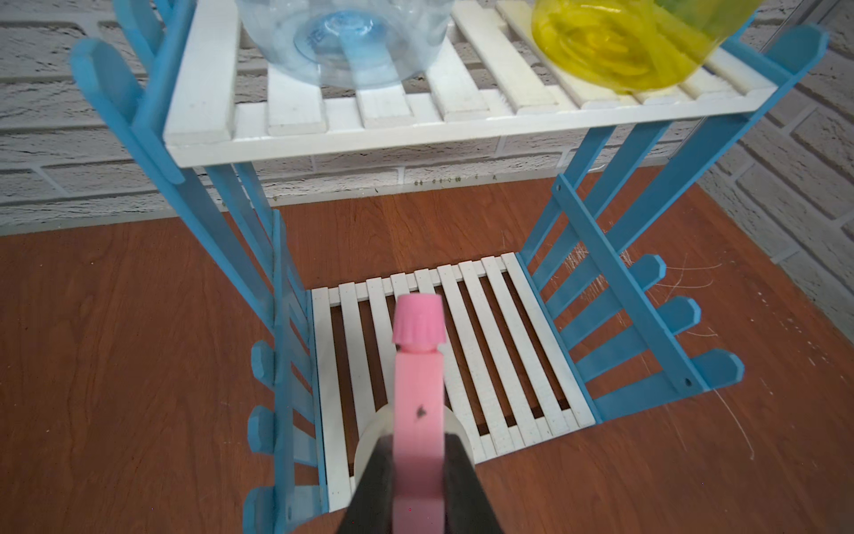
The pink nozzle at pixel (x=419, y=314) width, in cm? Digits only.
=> 1.4
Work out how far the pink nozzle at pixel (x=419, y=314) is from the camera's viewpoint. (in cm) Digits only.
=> 8.5
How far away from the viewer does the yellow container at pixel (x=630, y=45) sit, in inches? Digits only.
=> 5.3
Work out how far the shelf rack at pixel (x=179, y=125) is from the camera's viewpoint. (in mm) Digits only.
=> 96
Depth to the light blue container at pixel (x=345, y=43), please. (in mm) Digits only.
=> 108
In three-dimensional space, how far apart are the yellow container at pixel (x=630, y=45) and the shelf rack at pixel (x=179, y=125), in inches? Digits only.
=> 7.3
